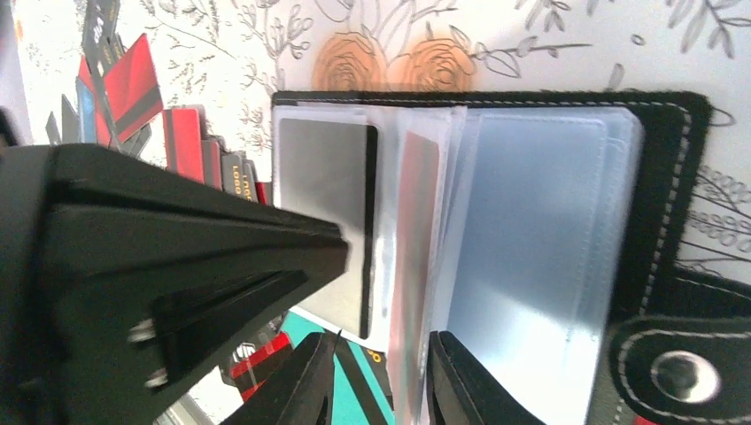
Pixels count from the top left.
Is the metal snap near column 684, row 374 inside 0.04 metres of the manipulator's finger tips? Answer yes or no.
No.
